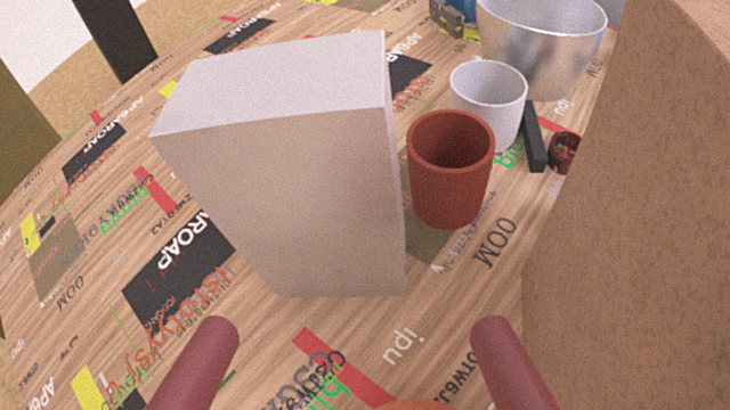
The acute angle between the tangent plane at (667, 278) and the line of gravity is 0°.
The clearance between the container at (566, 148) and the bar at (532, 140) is 0.5 cm.
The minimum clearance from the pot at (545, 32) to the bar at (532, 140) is 1.8 cm.
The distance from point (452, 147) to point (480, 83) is 11.1 cm.
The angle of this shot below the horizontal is 54°.
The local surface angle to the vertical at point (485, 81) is 1°.
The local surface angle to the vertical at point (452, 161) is 3°.
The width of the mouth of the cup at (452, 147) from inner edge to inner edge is 6.1 cm.
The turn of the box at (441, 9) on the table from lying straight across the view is 70°.
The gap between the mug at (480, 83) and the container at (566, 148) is 3.6 cm.
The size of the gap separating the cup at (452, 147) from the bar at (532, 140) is 5.9 cm.
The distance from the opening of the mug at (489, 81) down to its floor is 6.0 cm.
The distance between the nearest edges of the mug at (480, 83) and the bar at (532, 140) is 0.5 cm.
